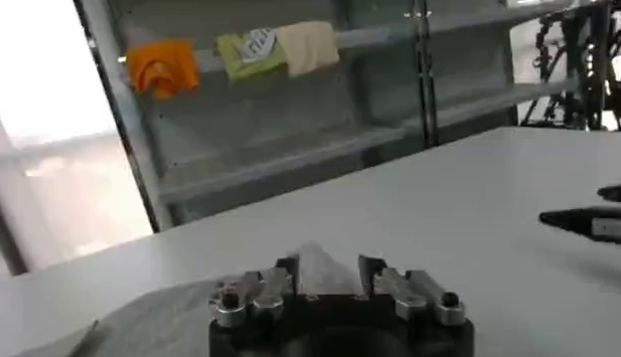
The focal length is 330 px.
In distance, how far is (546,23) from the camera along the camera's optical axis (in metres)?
1.92

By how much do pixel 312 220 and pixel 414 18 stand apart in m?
0.93

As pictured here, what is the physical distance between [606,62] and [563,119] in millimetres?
333

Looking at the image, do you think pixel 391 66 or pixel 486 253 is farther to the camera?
pixel 391 66

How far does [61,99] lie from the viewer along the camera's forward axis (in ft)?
4.54

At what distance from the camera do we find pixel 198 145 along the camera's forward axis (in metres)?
1.39

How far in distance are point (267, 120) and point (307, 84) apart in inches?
9.55

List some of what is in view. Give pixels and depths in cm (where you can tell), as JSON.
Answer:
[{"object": "grey fabric", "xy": [157, 322]}, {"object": "cloth", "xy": [324, 266], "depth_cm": 32.7}]

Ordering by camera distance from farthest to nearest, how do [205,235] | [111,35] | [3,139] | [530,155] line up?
[3,139] → [111,35] → [530,155] → [205,235]

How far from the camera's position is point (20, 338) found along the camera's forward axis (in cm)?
31.7

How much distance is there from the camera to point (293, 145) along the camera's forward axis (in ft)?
4.33

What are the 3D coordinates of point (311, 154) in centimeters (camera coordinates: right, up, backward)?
(0.3, 8.3, -114.9)

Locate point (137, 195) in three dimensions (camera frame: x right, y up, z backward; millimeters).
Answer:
(-811, -80, -1545)

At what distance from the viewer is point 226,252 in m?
0.41

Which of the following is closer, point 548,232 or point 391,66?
point 548,232

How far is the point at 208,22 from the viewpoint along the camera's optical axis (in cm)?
134.6

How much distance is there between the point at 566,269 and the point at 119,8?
4.910ft

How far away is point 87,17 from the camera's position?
797 mm
